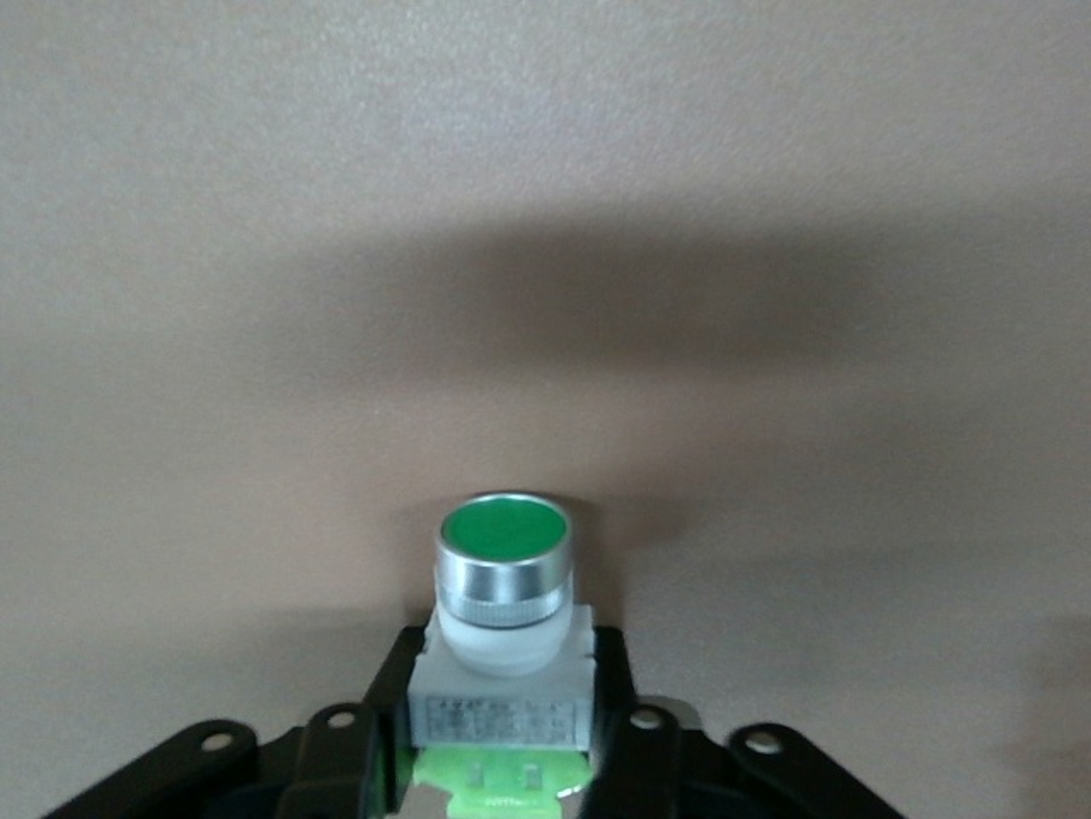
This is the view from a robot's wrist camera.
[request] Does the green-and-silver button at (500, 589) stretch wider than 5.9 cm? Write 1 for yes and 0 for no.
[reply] 0
